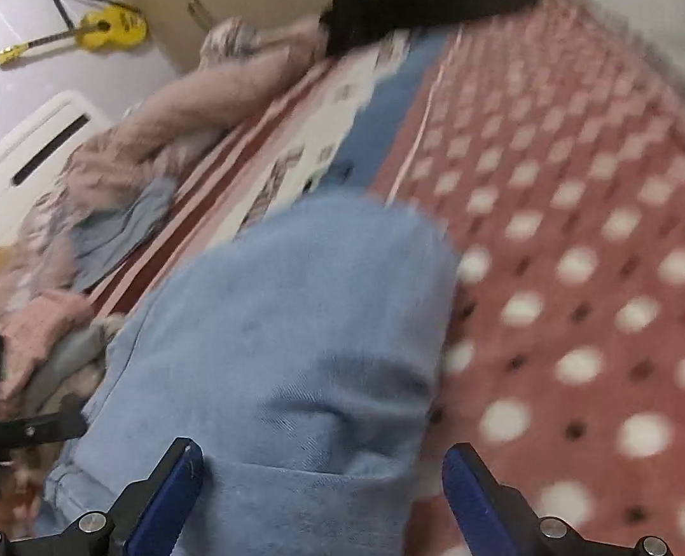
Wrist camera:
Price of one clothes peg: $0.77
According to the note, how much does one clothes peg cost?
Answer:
One clothes peg costs $0.77.
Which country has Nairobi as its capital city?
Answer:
Kenya
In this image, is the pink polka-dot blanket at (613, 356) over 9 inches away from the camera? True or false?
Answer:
False.
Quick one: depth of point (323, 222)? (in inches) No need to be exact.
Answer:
7
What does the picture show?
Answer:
It shows a gripper's view of a light blue denim garment on a dotted and striped cloth surface, with other crumpled fabrics nearby.
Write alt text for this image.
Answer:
Gripper fingers reach toward folded light blue denim on a dotted reddish cover.
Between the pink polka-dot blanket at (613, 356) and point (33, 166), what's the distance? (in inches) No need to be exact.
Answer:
78
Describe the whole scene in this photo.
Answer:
A piece of light blue denim lies on a reddish-pink bed covering with white and dark dots, with the two dark fingers of a gripper at the bottom edge. Striped fabric and a heap of rumpled cloth are on the left. A yellow guitar-shaped object is visible in the top left corner.
